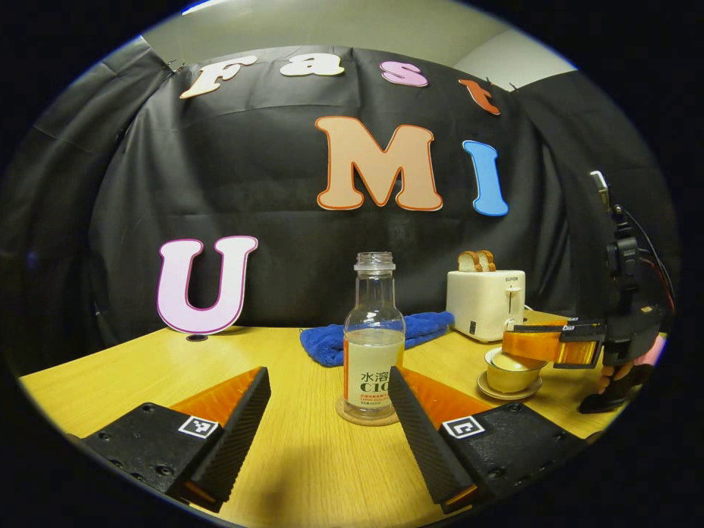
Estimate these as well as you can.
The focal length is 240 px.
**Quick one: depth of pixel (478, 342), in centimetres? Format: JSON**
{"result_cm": 40.7}

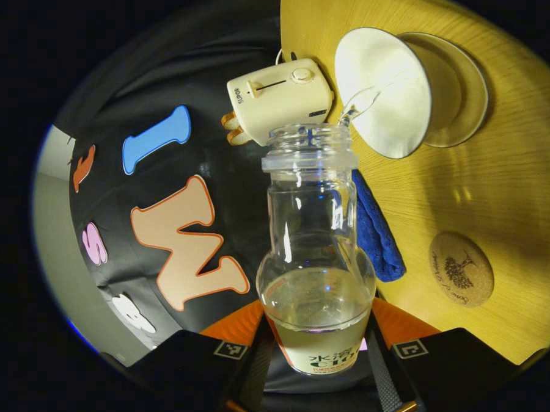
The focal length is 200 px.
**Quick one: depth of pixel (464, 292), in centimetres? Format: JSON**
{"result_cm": 10.4}

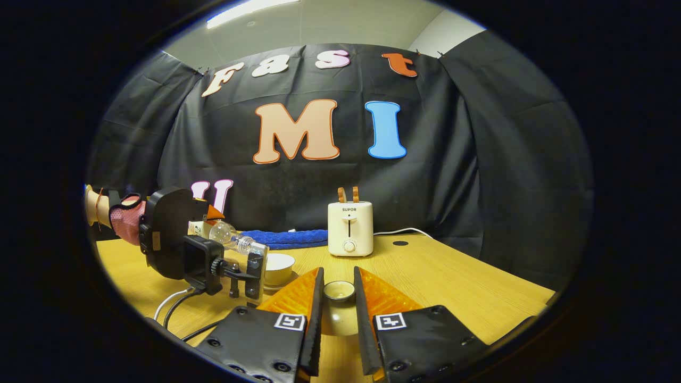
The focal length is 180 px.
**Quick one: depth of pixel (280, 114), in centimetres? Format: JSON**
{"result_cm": 68.6}

